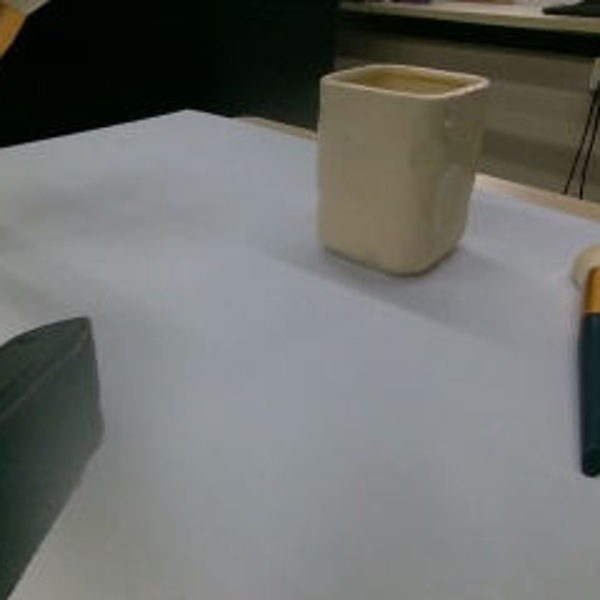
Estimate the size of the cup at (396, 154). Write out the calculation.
True size ≈ 13.5 cm
Opposite edges: (382, 269), (407, 66)
Size in pixels = √((407 − 382)² + (269 − 66)²) = 205 px
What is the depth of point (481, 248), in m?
0.37
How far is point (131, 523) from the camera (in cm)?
18.7
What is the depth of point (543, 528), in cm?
18.8
